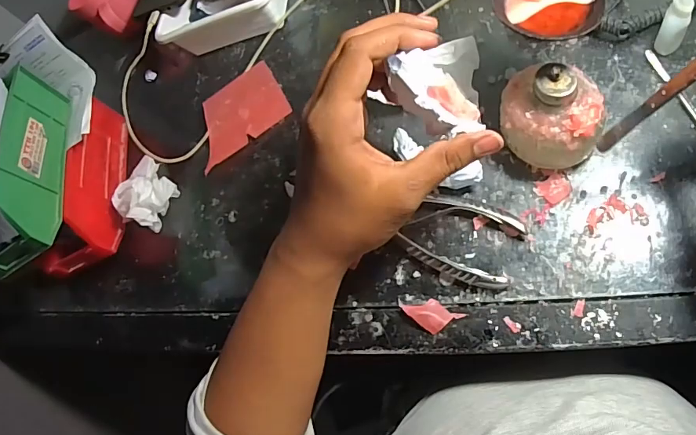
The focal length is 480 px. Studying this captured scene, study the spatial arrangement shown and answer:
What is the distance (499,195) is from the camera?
1.133ft

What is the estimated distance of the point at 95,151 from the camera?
1.487 ft

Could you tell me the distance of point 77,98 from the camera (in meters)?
0.43

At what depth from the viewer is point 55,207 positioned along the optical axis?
391 millimetres

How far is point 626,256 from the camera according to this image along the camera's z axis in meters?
0.30

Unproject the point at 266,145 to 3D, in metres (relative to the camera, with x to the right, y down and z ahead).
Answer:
(-0.075, -0.065, 0.432)

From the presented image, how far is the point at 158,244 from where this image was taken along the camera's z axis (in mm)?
449

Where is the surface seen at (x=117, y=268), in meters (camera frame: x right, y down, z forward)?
(-0.242, 0.045, 0.460)

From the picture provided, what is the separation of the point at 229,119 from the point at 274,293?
216 millimetres

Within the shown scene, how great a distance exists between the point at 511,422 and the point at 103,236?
1.326 ft

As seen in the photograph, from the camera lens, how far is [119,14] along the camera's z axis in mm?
511

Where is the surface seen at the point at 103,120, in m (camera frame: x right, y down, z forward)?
(-0.271, -0.110, 0.473)

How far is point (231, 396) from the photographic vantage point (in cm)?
31.6

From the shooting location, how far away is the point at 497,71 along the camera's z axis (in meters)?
0.38

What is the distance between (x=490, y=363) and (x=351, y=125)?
28.2cm
